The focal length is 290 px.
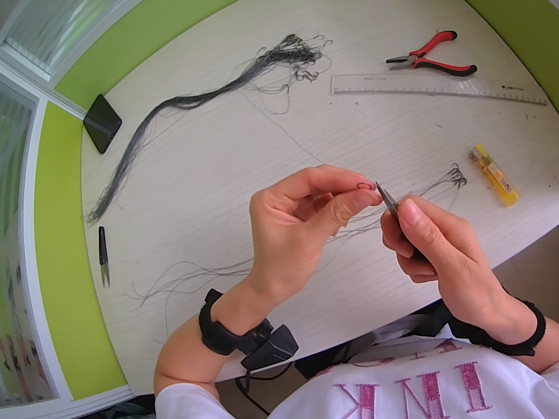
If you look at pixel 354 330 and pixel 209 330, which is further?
pixel 354 330

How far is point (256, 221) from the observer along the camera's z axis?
205 mm

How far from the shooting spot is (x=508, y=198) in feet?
0.804

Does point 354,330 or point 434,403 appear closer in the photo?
point 434,403

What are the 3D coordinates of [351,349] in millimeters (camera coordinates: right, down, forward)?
(98, 213, 390)

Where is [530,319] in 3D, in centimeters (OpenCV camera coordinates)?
(20.5, 10.0, 16.1)

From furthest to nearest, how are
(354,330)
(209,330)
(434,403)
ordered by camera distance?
1. (354,330)
2. (209,330)
3. (434,403)

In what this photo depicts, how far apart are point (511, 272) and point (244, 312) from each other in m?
1.103

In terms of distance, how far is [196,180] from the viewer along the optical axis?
38.9 centimetres

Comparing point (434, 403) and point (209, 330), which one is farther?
point (209, 330)

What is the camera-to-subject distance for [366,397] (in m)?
0.204

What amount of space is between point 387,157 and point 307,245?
0.589 ft

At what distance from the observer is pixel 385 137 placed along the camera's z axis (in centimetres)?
31.5

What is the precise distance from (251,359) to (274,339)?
46 mm

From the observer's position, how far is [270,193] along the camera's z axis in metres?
0.198

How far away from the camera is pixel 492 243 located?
0.823 feet

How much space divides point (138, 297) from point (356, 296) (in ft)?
1.066

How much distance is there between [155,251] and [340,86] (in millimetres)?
345

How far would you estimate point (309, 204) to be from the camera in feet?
0.742

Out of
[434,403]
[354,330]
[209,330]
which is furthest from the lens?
[354,330]

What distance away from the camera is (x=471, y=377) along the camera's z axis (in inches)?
6.67

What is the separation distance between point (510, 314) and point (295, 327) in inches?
8.87

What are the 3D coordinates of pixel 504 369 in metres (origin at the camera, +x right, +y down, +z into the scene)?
(0.183, 0.146, 0.163)
